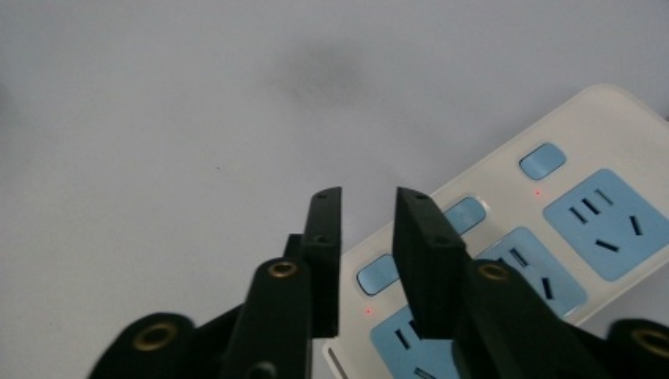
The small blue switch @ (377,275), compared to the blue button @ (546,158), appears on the left side in the image.
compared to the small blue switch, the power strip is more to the right in this shot.
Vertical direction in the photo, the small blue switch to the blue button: up.
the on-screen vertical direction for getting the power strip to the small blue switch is down
